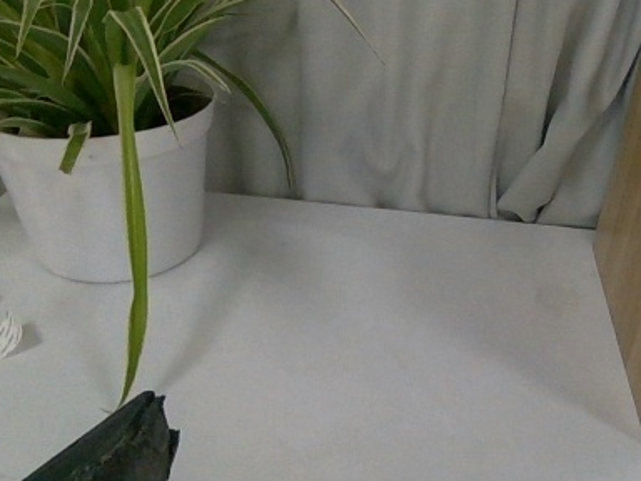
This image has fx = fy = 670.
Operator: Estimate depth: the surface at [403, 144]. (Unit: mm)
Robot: That's 632 millimeters.
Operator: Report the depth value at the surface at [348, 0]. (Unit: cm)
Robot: Somewhere near 56.8 centimeters.
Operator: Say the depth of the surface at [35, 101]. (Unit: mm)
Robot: Around 451 millimeters.
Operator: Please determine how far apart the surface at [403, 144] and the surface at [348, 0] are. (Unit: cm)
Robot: Just about 13.7 centimeters.
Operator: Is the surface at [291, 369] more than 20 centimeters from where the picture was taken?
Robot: yes
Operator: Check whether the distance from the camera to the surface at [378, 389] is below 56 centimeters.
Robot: yes
